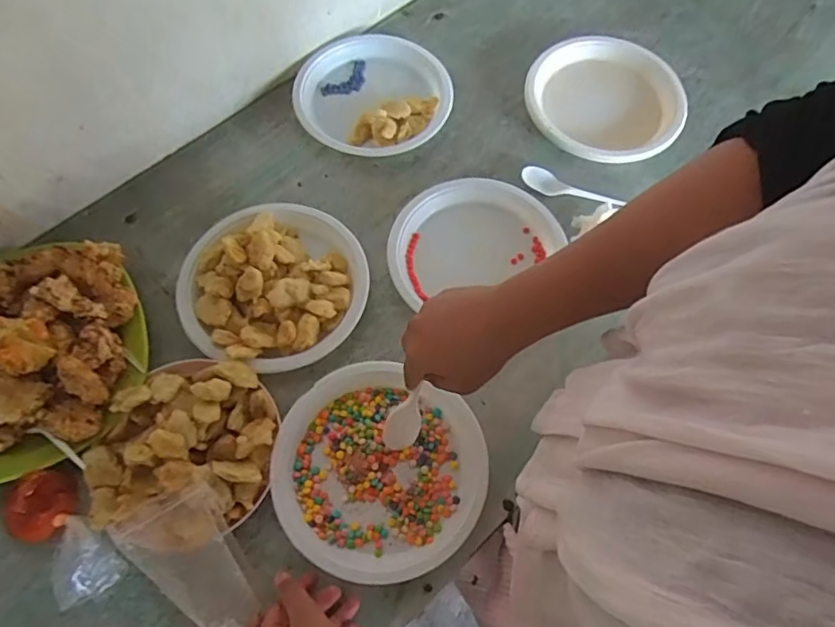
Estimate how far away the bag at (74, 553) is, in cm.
51.8
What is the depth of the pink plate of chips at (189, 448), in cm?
54.2
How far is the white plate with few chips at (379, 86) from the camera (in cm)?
75.1
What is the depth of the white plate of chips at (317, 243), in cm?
62.6
